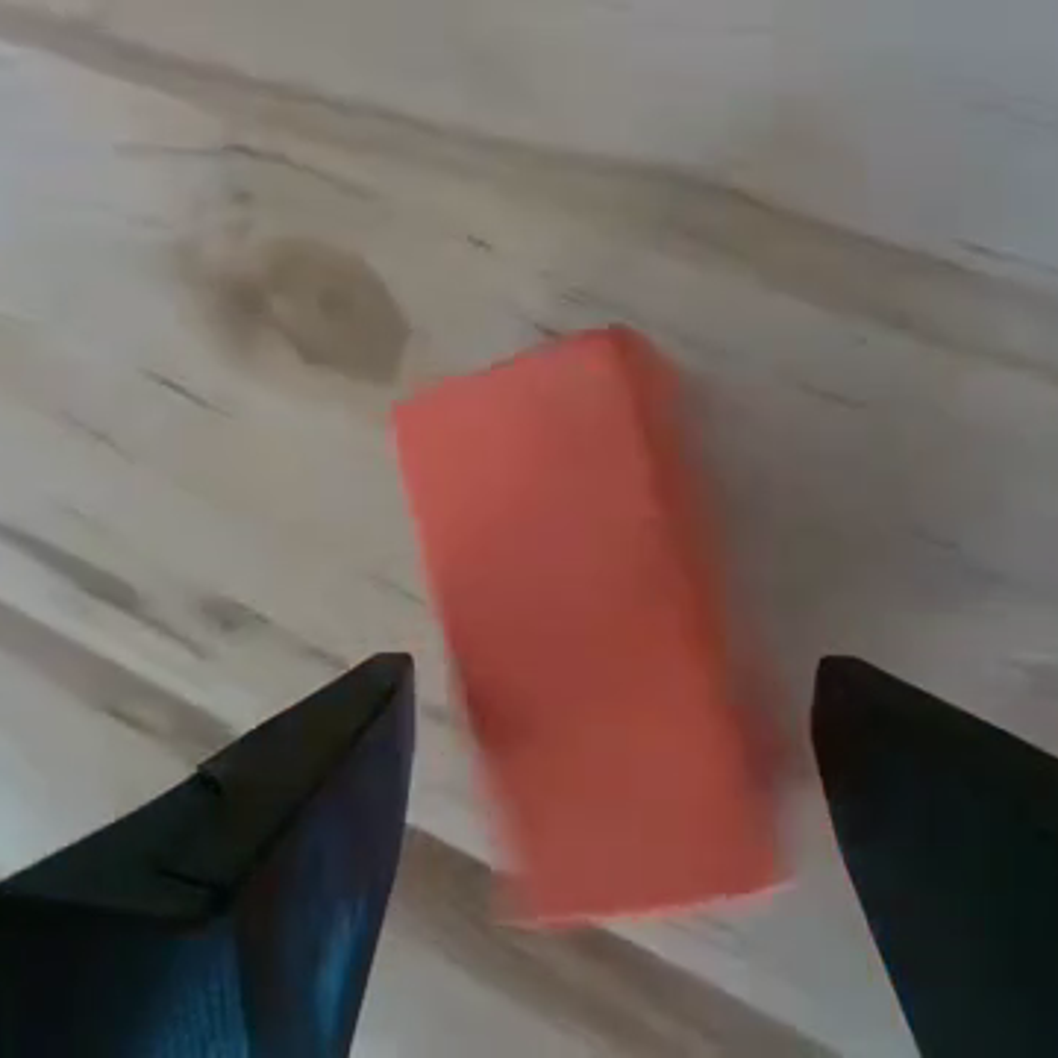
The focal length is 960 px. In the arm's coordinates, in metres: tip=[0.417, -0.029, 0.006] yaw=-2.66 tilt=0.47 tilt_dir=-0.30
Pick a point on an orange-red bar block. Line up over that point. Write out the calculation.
Orange-red bar block: pixel (583, 630)
Spot straight below the gripper: (632, 704)
Error right in the picture ~ -0.003 m
Error up in the picture ~ 0.009 m
Picture right, in the arm's axes = (cos(yaw), sin(yaw)) = (cos(-2.66), sin(-2.66)) = (-0.886, -0.463)
Picture up, in the arm's axes = (-sin(yaw), cos(yaw)) = (0.463, -0.886)
Move = error right * picture right + error up * picture up = -0.003 * (-0.886, -0.463) + 0.009 * (0.463, -0.886) = (0.007, -0.007) m
New position = tip + move = (0.417, -0.029) + (0.007, -0.007) = (0.424, -0.036) m
Length of the move = sqrt(0.007**2 + (-0.007)**2) = 0.010 m
Lined up already (within 0.02 m)? 0.010 < 0.02, so yes
